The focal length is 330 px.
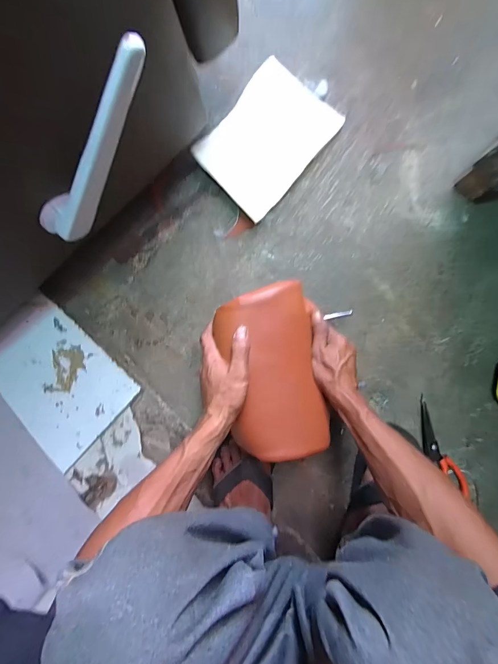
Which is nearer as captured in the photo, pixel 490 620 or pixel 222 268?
pixel 490 620

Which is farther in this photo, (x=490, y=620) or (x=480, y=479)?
(x=480, y=479)

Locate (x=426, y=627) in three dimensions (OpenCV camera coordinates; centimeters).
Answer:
(10.0, 16.6, 19.3)

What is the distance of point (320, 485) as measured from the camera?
0.594m

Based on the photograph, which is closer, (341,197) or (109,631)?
(109,631)

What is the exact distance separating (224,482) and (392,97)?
68.6 centimetres

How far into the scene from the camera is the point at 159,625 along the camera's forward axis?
199 millimetres

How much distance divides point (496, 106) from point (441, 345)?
1.286ft

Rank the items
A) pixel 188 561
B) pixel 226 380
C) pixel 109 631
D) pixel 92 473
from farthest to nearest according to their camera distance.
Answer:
pixel 92 473, pixel 226 380, pixel 188 561, pixel 109 631

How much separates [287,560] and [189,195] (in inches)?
23.07

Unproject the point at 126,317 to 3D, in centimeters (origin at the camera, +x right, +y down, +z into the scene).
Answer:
(-22.7, -2.9, 59.9)

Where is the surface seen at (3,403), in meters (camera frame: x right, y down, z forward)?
(-0.474, 0.135, 0.633)

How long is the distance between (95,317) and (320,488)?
1.679 ft

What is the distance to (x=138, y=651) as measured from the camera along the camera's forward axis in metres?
0.189

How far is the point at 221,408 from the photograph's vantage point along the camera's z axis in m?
0.432

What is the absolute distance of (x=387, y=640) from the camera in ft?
0.631

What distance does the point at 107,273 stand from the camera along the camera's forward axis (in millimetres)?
593

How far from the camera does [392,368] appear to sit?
55.8 cm

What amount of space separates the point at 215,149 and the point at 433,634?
0.589m

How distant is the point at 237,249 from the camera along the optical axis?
1.837 feet

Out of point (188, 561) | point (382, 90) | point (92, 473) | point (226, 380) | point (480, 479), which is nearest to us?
point (188, 561)

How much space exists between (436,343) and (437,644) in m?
0.440

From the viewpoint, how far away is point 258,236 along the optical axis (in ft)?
1.819
